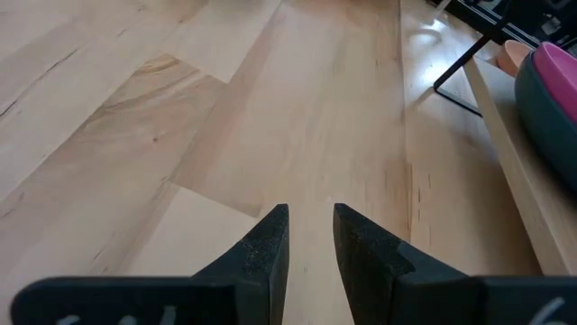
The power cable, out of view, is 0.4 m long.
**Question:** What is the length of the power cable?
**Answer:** 0.4 m

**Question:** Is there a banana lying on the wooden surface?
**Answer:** No, there isn't.

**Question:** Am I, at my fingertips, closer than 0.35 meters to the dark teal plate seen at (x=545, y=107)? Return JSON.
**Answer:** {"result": true}

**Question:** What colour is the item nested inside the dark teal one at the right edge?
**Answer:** Pink

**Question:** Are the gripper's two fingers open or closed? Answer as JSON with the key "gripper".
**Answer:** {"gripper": "open"}

